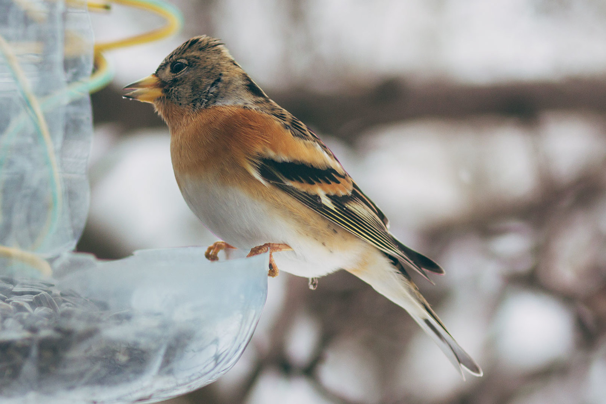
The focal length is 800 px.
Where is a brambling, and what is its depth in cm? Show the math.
Position in the image: (277, 183)
Edges: (156, 72), (480, 373)
Span in the image = sqrt((480 - 156)^2 + (373 - 72)^2) = 442 px
Real span ≈ 14.0 cm
Distance = focal length * real span / span in the image = 800 * 14.0 / 442 = 25.3 cm
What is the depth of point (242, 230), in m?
0.240
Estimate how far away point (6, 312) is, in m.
0.206
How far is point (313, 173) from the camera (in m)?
0.260
